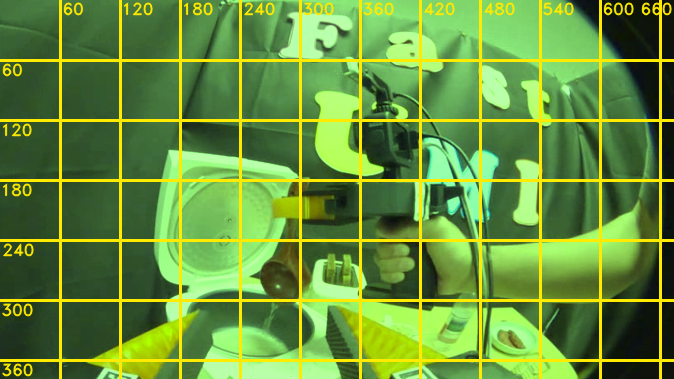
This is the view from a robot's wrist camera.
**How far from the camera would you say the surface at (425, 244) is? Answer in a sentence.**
The camera is 24 cm from the surface at (425, 244).

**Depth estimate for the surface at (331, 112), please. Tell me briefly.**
94 cm or so.

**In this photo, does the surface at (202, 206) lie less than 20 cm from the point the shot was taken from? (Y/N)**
N

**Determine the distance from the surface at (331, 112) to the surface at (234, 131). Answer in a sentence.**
I'd say 37 cm.

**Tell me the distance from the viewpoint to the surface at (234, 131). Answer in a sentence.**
The camera is 90 cm from the surface at (234, 131).

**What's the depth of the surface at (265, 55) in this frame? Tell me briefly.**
About 93 cm from the camera.

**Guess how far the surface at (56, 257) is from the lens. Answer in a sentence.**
I'd say 36 cm.

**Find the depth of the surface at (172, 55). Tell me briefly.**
About 70 cm.

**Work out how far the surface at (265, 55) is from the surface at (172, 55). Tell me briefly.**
Roughly 38 cm in a straight line.

